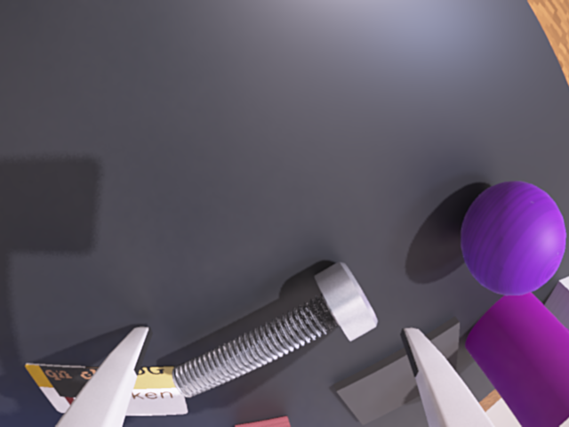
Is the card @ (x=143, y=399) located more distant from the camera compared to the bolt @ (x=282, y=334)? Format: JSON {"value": true}
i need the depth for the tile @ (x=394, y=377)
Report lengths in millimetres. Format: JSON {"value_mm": 201}
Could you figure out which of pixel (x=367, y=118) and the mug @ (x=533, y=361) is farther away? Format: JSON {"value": "mug @ (x=533, y=361)"}
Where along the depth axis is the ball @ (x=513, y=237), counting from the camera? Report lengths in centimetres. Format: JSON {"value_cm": 10.6}
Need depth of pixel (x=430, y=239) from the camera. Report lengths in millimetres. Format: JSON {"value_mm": 147}
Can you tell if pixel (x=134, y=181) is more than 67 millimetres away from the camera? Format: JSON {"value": true}
